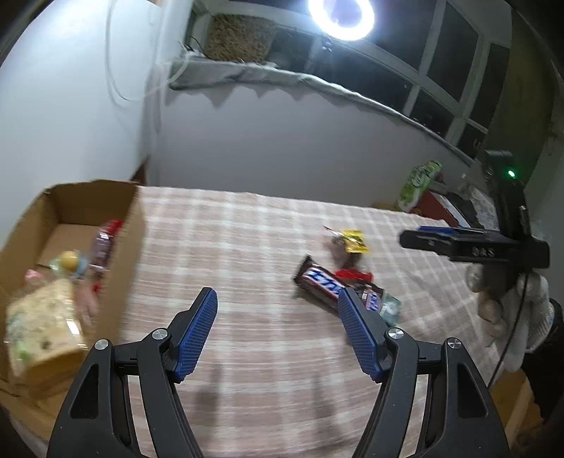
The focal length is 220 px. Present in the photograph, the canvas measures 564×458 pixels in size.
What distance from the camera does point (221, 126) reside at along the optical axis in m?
0.62

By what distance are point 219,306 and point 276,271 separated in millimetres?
77

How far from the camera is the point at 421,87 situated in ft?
3.77

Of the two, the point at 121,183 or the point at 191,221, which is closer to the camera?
the point at 121,183

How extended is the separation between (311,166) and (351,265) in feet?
1.96

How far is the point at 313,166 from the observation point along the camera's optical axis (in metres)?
0.77

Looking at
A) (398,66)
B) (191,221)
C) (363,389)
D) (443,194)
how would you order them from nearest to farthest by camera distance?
(363,389) < (191,221) < (443,194) < (398,66)

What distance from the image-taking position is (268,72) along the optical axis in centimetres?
51.4

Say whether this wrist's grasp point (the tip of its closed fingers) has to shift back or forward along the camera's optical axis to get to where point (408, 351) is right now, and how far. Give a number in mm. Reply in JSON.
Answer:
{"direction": "back", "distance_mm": 70}

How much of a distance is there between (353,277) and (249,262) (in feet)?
0.40

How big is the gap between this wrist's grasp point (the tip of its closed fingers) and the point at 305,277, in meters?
0.08

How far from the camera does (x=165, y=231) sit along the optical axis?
0.779 ft

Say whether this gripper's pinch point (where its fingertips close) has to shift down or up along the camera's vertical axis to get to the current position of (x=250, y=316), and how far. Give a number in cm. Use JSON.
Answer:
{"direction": "down", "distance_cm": 4.2}

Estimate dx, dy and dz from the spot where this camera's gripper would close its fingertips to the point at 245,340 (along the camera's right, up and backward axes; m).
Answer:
(-0.028, -0.058, -0.040)

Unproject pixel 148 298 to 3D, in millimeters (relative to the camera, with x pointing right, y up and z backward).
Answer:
(-123, -62, -173)

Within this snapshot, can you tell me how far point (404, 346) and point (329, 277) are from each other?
0.15 meters

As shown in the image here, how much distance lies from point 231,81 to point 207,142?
220 mm

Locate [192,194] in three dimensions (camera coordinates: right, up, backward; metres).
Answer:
(-0.124, 0.057, -0.296)

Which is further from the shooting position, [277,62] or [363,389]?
[277,62]

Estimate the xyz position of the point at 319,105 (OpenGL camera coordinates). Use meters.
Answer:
(0.137, 0.421, -0.612)

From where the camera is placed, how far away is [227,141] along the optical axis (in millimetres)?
655

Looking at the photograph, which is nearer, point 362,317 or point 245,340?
point 362,317

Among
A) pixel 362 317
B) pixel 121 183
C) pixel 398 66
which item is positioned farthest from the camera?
pixel 398 66

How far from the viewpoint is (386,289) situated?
0.824 feet

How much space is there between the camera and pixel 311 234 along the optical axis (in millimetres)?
294

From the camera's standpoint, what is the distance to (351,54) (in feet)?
3.27

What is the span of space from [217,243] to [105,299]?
14.7 cm
